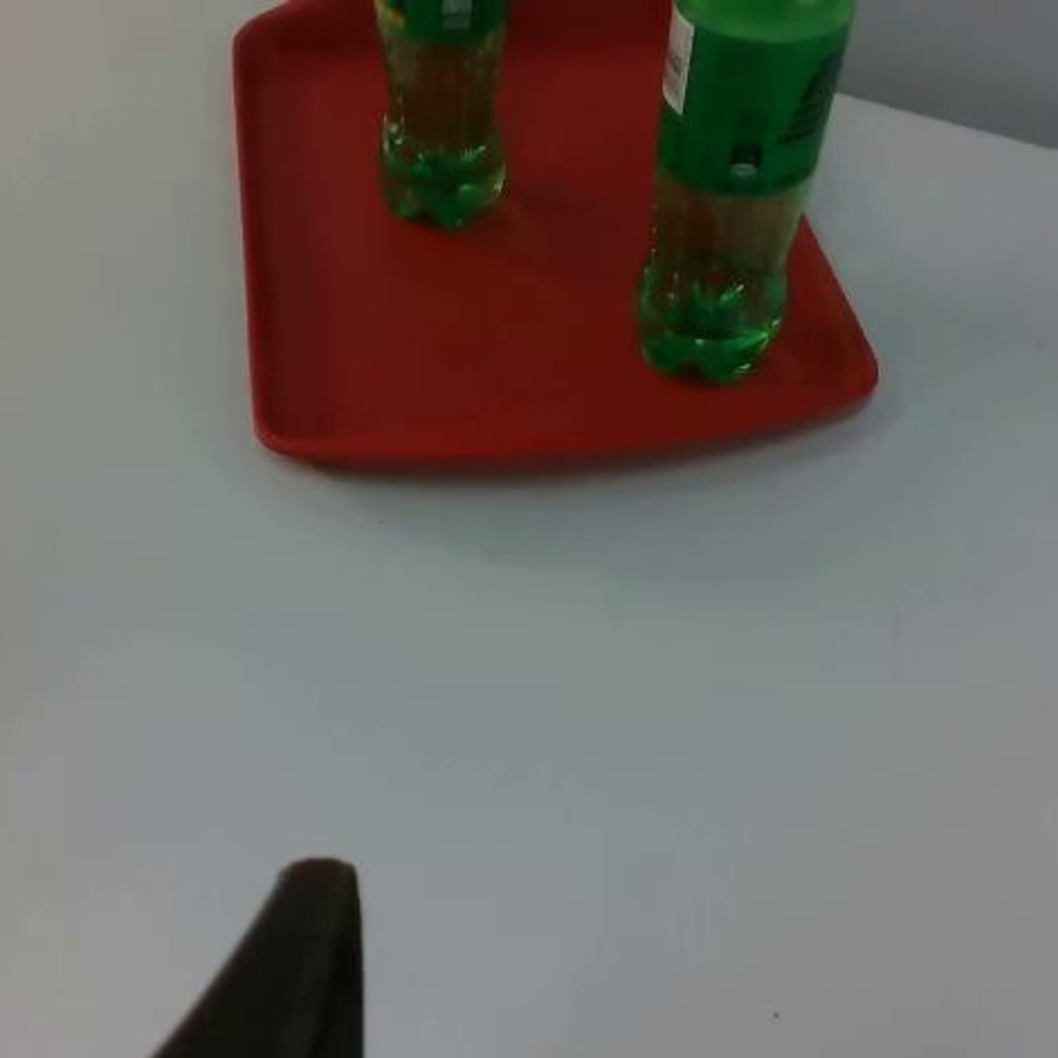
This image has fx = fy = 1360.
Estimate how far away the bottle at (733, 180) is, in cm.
49.6
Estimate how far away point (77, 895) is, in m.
0.430
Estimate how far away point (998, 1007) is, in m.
0.396
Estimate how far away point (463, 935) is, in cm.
41.6
